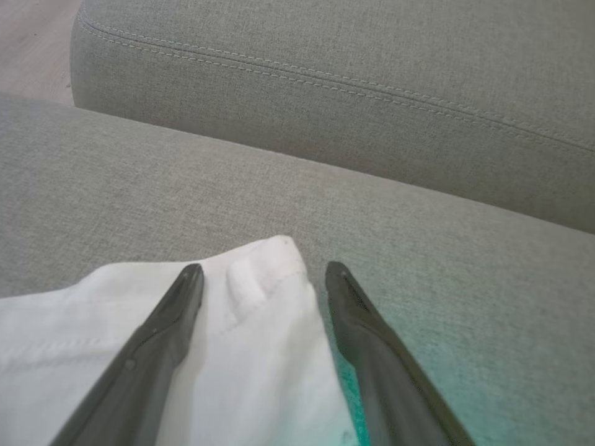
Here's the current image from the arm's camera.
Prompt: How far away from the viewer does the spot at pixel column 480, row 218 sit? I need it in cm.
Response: 16.0 cm

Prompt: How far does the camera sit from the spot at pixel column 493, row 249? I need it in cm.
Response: 14.1 cm

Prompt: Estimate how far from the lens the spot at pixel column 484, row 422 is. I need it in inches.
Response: 3.5 in

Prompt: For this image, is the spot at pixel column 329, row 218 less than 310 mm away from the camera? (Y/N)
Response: Y

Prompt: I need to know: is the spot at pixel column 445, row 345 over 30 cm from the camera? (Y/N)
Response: N

